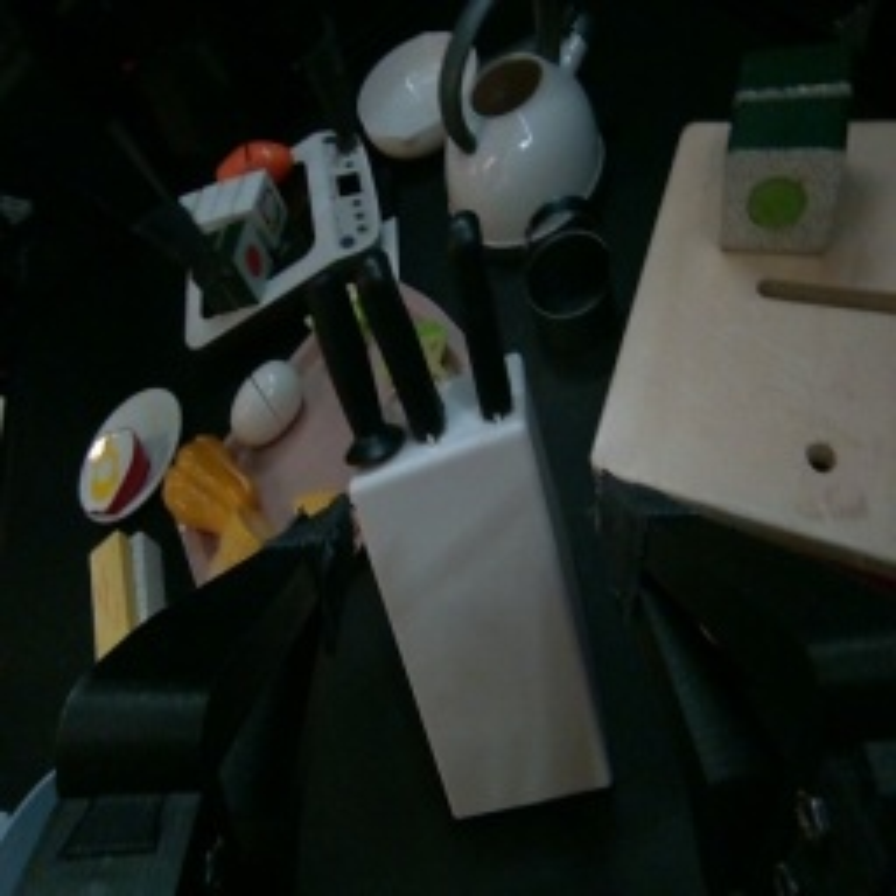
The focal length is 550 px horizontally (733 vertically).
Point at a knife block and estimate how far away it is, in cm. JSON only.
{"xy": [463, 547], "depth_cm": 21.5}
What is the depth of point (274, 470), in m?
0.426
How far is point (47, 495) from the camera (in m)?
0.511
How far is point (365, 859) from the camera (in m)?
0.286
